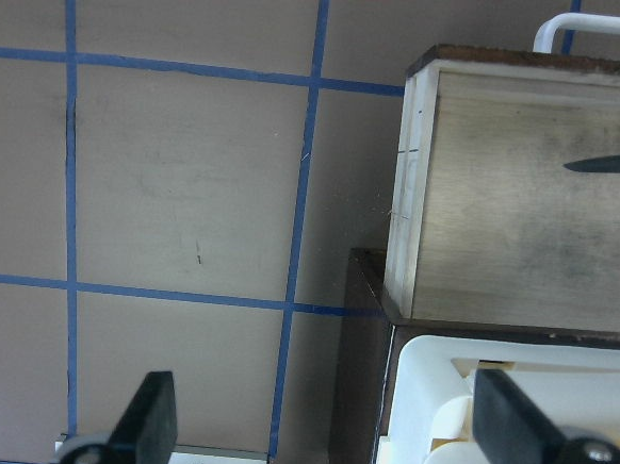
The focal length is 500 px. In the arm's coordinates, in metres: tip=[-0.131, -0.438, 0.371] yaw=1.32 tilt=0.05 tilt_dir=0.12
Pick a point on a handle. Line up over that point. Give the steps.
Handle: at (570, 20)
Spot straight below the gripper: (301, 202)
Error right in the picture ≈ 0.183 m
Error up in the picture ≈ 0.143 m
Picture right, in the arm's axes = (cos(yaw), sin(yaw)) = (cos(1.32), sin(1.32)) = (0.248, 0.969)
Picture up, in the arm's axes = (-sin(yaw), cos(yaw)) = (-0.969, 0.248)
Move = error right × picture right + error up × picture up = 0.183 × (0.248, 0.969) + 0.143 × (-0.969, 0.248) = (-0.093, 0.213) m
Target = tip + move = (-0.131, -0.438) + (-0.093, 0.213) = (-0.224, -0.225) m
Distance to move = √((-0.093)² + 0.213²) = 0.232 m
Already lined up (within 0.02 m)? 0.232 ≥ 0.02, so no
